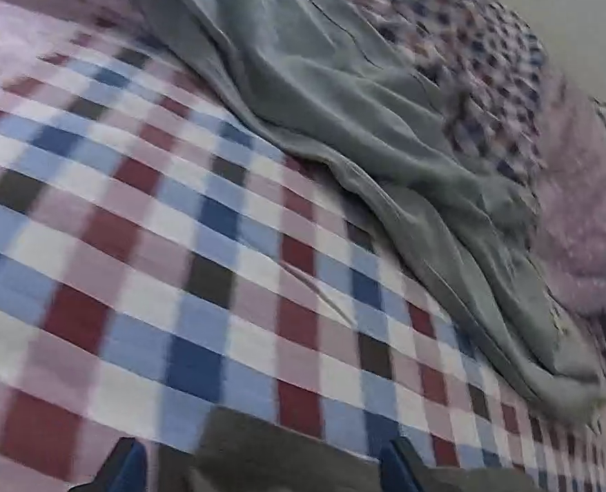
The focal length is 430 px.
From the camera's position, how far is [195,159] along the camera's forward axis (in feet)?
0.819

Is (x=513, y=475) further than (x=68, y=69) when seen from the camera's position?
No

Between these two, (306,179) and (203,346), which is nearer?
(203,346)

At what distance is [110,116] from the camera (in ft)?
0.764

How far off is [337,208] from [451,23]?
0.537 metres

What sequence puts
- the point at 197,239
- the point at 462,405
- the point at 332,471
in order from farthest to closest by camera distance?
the point at 462,405 → the point at 197,239 → the point at 332,471

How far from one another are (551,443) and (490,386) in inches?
4.38

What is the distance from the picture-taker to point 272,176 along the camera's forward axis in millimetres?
283

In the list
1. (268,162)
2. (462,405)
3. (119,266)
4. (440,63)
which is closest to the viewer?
(119,266)

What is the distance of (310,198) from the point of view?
0.291m

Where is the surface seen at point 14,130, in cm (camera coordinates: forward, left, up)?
(18.0, 14.6, 6.9)

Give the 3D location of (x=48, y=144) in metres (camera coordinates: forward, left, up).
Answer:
(0.187, 0.127, 0.059)

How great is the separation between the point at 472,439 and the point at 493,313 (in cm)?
11.8

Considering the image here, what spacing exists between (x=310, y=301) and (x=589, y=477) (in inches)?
15.67

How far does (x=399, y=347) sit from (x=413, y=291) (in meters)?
0.061

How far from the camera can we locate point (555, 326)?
0.386m

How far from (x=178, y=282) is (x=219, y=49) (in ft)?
0.817

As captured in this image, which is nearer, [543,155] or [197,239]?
[197,239]

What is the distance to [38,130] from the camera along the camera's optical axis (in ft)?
0.626

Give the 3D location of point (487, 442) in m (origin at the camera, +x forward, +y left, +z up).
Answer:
(0.239, -0.125, -0.121)

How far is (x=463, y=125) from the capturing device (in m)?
0.578

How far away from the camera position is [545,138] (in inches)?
28.55

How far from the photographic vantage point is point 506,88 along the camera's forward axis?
28.30 inches
